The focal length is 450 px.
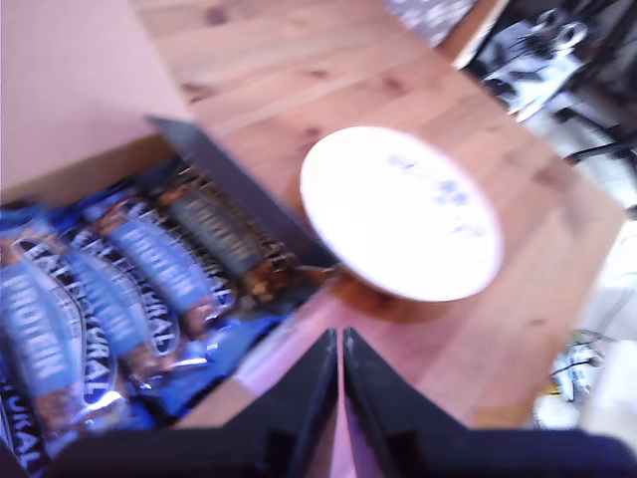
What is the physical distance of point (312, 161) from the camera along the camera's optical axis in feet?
1.317

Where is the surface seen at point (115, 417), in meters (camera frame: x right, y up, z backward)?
(-0.098, -0.081, -0.211)

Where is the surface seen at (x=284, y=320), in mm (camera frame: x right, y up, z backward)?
(-26, -48, -288)

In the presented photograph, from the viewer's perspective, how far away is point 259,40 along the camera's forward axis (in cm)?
54.4

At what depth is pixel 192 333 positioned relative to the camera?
0.256 meters

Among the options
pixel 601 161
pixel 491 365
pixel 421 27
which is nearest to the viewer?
pixel 491 365

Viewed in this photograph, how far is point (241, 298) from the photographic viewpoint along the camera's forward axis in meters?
0.281

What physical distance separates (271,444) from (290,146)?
0.419m

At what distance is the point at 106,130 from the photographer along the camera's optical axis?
26.9 cm

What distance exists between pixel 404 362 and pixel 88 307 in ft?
0.775

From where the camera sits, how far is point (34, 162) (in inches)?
9.55

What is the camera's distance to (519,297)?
456 millimetres

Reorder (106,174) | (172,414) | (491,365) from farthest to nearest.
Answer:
(491,365) > (106,174) > (172,414)

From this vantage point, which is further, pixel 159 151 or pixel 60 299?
pixel 159 151

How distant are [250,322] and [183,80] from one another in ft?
0.972

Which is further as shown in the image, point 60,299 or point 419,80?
point 419,80

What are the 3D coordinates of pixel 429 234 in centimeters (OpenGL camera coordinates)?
(10.3, 1.0, -44.4)

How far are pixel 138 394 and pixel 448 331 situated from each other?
0.872 feet

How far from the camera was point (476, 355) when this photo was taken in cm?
39.5

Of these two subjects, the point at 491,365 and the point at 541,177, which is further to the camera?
the point at 541,177

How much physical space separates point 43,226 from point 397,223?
0.295 metres

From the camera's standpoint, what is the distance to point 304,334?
34.5cm

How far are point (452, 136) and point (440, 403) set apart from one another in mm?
354
